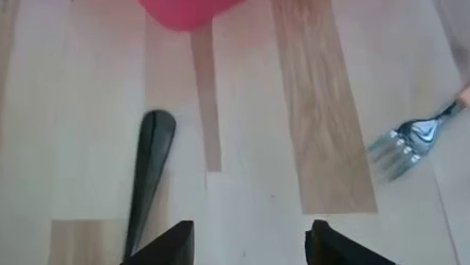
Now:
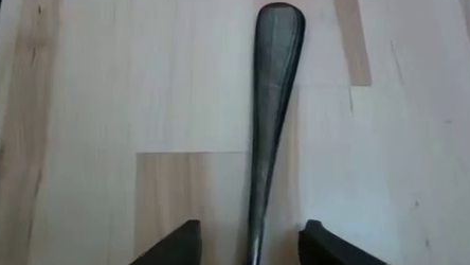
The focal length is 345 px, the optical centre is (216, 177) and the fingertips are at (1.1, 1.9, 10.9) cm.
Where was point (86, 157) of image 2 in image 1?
[16, 223]
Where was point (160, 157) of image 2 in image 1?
[68, 223]
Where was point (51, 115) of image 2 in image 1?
out of view
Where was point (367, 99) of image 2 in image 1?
[218, 181]
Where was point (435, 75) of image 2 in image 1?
[265, 163]
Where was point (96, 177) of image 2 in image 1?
[24, 237]
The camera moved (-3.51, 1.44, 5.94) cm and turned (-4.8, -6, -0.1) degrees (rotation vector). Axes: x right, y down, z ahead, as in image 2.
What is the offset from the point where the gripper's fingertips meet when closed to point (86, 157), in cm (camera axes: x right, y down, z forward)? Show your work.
Match in image 1: (16, 223)
Lens distortion: small
Corrected for the turn = (16, 223) rotated by (4.8, 6, 0.1) degrees = (63, 192)
Parallax in y = 192 - 157 = 35 px
Pixels from centre = 192 - 177 = 15 px
Depth = (focal length * move down - pixels from centre * move ahead) / parallax = (345 * 1.44 - 15 * 5.94) / 35 = (496.8 - 89.1) / 35 = 407.7 / 35 = 11.6 cm
Right of the camera = (x - centre x) * depth / focal length = (86 - 216) * 11.6 / 345 = -4.4 cm
Down from the camera = (y - centre y) * depth / focal length = (157 - 177) * 11.6 / 345 = -0.7 cm
From the fingertips = (right, down, depth) - fingertips = (-4.4, -0.7, 11.6) - (1.1, 1.9, 10.9) = (-5.5, -2.6, 0.7) cm
Between the fingers? no
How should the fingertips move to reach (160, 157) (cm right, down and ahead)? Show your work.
Match in image 1: (68, 223)
Lens distortion: small
Corrected for the turn = (68, 223) rotated by (4.8, 6, 0.1) degrees = (110, 192)
Parallax in x = 110 - 160 = -50 px
Pixels from centre = 110 - 216 = -106 px
Depth = (focal length * move right - pixels from centre * move ahead) / parallax = (345 * (-3.51) - (-106) * 5.94) / (-50) = (-1210.95 - (-629.64)) / (-50) = -581.31 / (-50) = 11.6 cm
Right of the camera = (x - centre x) * depth / focal length = (160 - 216) * 11.6 / 345 = -1.9 cm
Down from the camera = (y - centre y) * depth / focal length = (157 - 177) * 11.6 / 345 = -0.7 cm
From the fingertips = (right, down, depth) - fingertips = (-1.9, -0.7, 11.6) - (1.1, 1.9, 10.9) = (-3.0, -2.6, 0.7) cm
Between the fingers? no
